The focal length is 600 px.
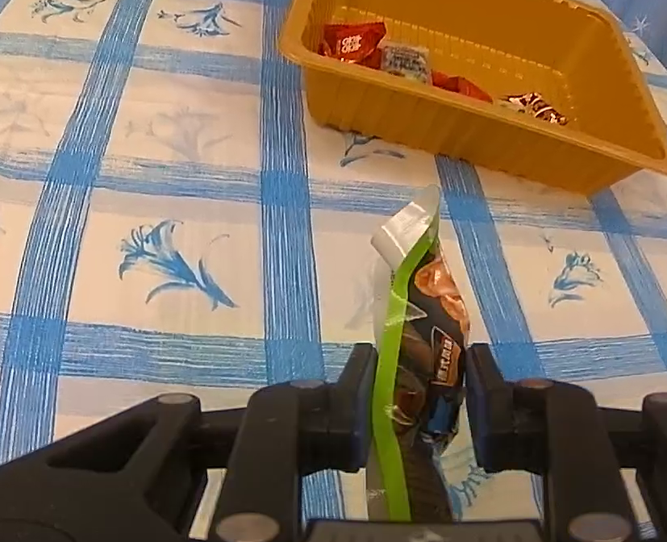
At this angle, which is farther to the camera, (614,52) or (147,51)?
(614,52)

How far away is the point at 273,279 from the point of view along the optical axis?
0.30 metres

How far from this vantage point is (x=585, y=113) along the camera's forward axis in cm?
44.9

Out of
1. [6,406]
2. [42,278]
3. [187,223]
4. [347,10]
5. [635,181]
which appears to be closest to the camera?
[6,406]

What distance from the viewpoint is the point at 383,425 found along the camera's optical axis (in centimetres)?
13.7

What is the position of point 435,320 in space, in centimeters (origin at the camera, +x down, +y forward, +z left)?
(1.3, 15.3, -2.6)

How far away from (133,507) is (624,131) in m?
0.43

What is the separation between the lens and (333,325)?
0.29 m

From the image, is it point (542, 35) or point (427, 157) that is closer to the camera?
point (427, 157)

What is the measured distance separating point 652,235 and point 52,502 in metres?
0.42

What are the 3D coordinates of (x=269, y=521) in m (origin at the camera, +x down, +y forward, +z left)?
(0.029, 0.066, 0.008)

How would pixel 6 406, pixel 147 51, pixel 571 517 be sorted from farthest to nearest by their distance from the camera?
pixel 147 51
pixel 6 406
pixel 571 517

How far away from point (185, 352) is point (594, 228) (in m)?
0.28

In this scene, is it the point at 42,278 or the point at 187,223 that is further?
the point at 187,223

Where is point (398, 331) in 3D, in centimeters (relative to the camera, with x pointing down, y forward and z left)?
(1.5, 15.1, -1.6)

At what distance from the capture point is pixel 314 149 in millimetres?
365

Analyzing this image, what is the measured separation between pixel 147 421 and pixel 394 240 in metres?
0.09

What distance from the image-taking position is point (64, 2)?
0.40m

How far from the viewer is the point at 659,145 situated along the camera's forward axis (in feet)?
1.18

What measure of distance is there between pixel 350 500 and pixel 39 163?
237 mm

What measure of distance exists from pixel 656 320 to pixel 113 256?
1.043 ft

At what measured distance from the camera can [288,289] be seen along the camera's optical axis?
297mm

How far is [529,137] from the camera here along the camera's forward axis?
34.8cm
